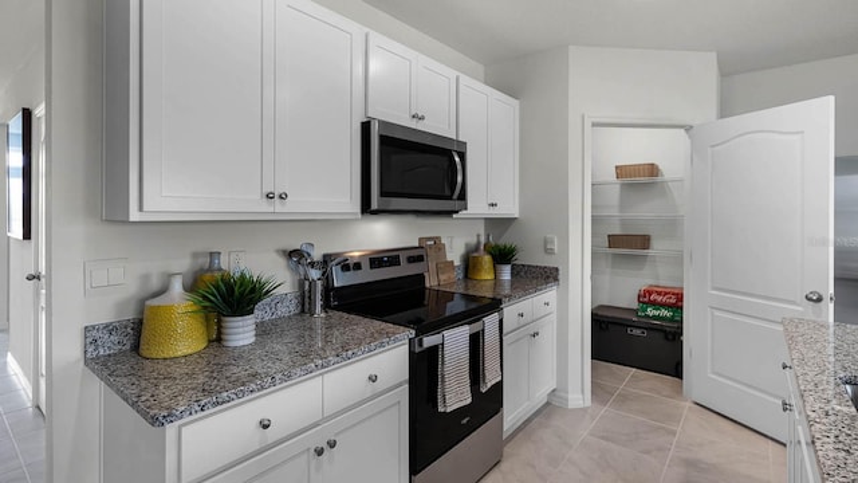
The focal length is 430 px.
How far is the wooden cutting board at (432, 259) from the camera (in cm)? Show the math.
Edges: (429, 236), (439, 284)
Real size ≈ 31.7 cm
Apparent size = √((439 - 429)² + (284 - 236)²) = 49 px
Depth = focal length · real size / apparent size = 430 · 31.7 / 49 = 278.2 cm
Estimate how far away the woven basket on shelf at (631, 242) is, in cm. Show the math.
Edges: (607, 241), (650, 242)
Real size ≈ 40.2 cm
Apparent size = √((650 - 607)² + (242 - 241)²) = 43 px
Depth = focal length · real size / apparent size = 430 · 40.2 / 43 = 402.0 cm
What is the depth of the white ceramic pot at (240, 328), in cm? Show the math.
Edges: (220, 330), (256, 330)
Real size ≈ 12.5 cm
Apparent size = 256 - 220 = 36 px
Depth = focal length · real size / apparent size = 430 · 12.5 / 36 = 149.3 cm
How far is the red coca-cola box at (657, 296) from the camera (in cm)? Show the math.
Edges: (638, 293), (683, 297)
Real size ≈ 39.3 cm
Apparent size = √((683 - 638)² + (297 - 293)²) = 45 px
Depth = focal length · real size / apparent size = 430 · 39.3 / 45 = 375.5 cm
